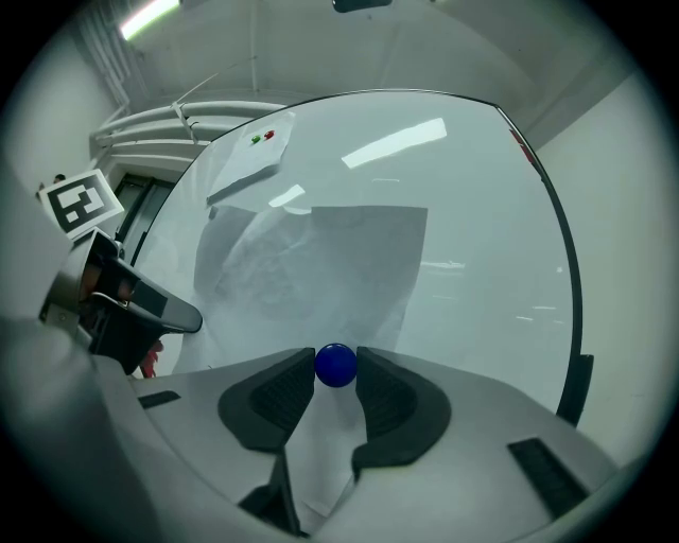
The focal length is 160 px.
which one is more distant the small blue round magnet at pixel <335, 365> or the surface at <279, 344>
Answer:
surface at <279, 344>
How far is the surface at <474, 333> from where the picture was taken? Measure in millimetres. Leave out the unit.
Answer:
104
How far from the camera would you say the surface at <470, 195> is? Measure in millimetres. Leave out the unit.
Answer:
144
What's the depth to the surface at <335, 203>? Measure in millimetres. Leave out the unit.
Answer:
183
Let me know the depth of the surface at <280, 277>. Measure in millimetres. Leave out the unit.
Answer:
165
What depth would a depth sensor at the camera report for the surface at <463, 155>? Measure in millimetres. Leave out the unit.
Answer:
165
